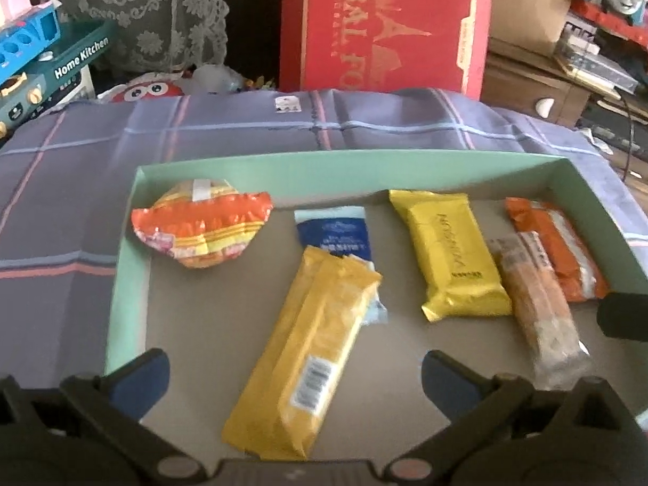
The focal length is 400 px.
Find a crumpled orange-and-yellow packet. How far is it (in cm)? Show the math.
Position in the image: (202, 227)
Edges: (139, 208), (254, 237)
Size in pixels = √((254 - 139)² + (237 - 208)²) = 119 px
Real size ≈ 7.3 cm
Distance from the camera = focal length · real size / size in pixels = 400 · 7.3 / 119 = 24.5 cm
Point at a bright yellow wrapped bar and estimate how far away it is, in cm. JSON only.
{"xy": [455, 261], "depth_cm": 26.6}
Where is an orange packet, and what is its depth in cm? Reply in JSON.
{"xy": [556, 256], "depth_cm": 27.7}
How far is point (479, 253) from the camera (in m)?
0.272
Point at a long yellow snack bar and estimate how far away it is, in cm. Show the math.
Position in the image: (308, 349)
Edges: (268, 340), (342, 373)
Size in pixels = √((342 - 268)² + (373 - 340)²) = 81 px
Real size ≈ 4.7 cm
Distance from the camera = focal length · real size / size in pixels = 400 · 4.7 / 81 = 23.2 cm
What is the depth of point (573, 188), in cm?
30.4
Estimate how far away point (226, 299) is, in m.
0.266
